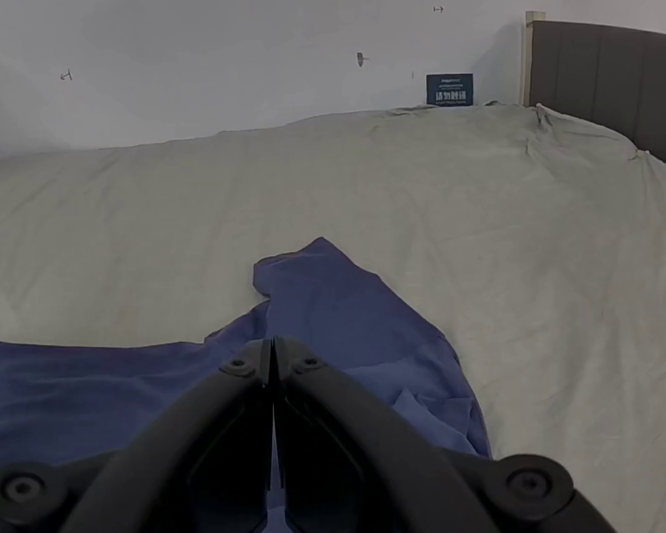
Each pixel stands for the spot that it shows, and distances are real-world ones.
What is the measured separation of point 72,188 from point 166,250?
43.6cm

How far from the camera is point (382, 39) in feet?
3.038

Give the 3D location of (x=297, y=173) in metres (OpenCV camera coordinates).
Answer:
(-0.066, -0.174, 0.653)

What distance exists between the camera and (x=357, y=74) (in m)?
0.980

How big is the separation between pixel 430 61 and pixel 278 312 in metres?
1.003

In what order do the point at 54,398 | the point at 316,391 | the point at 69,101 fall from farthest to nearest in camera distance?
the point at 69,101 > the point at 54,398 > the point at 316,391

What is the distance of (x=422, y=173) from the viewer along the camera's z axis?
622 millimetres

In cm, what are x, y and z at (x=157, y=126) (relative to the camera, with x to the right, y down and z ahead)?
(-56.1, -43.3, 97.7)

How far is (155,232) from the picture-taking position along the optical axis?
0.495 metres

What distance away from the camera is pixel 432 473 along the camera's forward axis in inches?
2.26

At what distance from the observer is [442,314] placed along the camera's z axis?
1.182 ft

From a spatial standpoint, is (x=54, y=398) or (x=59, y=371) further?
(x=59, y=371)

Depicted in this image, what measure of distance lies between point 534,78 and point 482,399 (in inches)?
42.46

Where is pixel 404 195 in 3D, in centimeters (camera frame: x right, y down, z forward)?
(11.6, -11.0, 56.2)

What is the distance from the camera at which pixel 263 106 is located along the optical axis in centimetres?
99.6

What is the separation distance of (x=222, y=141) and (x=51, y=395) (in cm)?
76.6

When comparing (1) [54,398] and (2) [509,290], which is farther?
(2) [509,290]

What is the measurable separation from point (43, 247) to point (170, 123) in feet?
2.257

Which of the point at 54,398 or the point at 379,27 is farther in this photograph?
the point at 379,27

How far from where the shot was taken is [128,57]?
0.829 m

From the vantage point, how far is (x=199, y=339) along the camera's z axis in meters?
0.339

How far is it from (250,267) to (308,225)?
0.377ft

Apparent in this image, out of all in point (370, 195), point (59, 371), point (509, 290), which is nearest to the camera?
point (59, 371)
